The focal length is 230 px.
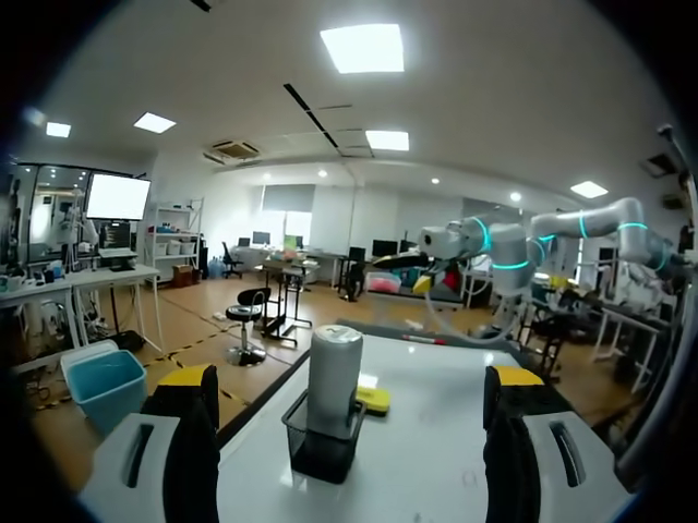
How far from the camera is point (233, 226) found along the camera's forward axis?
16.616 feet

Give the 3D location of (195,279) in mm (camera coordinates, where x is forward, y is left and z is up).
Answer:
(3750, 3105, -192)

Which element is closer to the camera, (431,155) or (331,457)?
(331,457)

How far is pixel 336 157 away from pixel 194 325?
11.386ft

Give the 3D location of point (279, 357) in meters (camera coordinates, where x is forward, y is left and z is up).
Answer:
(1.904, 0.674, -0.799)

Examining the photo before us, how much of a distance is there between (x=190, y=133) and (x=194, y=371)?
404.9 cm

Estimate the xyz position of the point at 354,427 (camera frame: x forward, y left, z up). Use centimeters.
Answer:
(20.4, -0.1, -16.8)

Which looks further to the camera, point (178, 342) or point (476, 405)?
point (178, 342)

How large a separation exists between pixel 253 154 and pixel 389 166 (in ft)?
8.477

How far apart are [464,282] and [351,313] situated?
2.424 meters

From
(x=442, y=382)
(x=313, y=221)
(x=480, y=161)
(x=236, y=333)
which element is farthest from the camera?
(x=313, y=221)

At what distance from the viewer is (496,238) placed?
0.485m

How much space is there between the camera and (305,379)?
431mm

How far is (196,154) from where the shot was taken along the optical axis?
10.895 feet

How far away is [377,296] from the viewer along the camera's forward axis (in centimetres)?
153.4

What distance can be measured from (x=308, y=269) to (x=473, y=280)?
358.2 cm

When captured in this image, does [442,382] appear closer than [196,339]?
Yes

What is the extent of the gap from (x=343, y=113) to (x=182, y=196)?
11.856 feet

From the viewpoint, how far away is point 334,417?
0.195m

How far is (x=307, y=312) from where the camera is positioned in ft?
10.958

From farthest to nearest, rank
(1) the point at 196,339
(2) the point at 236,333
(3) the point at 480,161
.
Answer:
(3) the point at 480,161
(2) the point at 236,333
(1) the point at 196,339

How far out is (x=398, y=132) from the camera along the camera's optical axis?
2.664 meters

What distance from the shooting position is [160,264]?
127.32 inches
